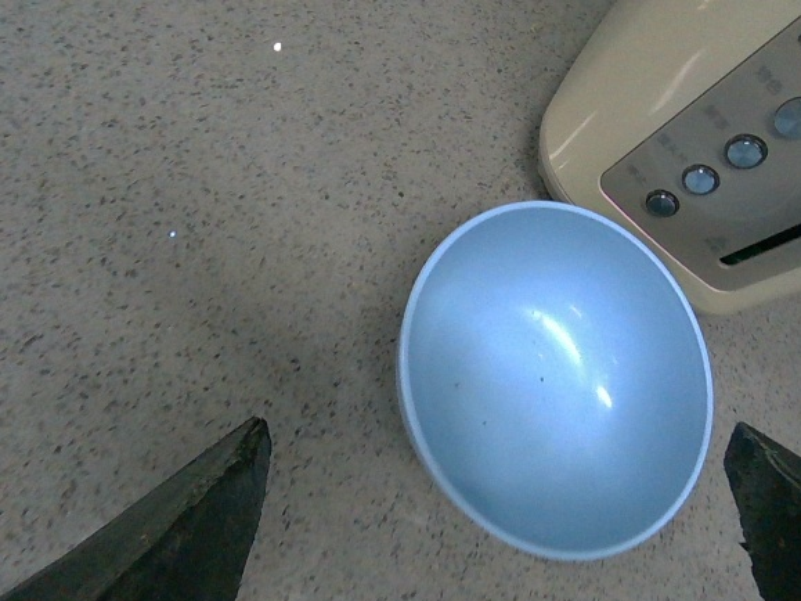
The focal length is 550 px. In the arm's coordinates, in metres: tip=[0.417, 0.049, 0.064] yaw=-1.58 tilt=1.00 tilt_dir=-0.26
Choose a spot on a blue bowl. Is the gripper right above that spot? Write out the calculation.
Blue bowl: pixel (558, 377)
Going straight down, the gripper lands at: (338, 517)
Gap right in the image ≈ 0.096 m
Gap up in the image ≈ 0.069 m
Image right, in the arm's axes = (cos(yaw), sin(yaw)) = (cos(-1.58), sin(-1.58)) = (-0.009, -1.000)
Image up, in the arm's axes = (-sin(yaw), cos(yaw)) = (1.000, -0.009)
Move = gap right · image right + gap up · image up = 0.096 · (-0.009, -1.000) + 0.069 · (1.000, -0.009) = (0.068, -0.097) m
Target = tip + move = (0.417, 0.049) + (0.068, -0.097) = (0.485, -0.048) m
Distance to move = √(0.068² + (-0.097)²) = 0.118 m
Lined up (within 0.02 m)? 0.118 ≥ 0.02, so no
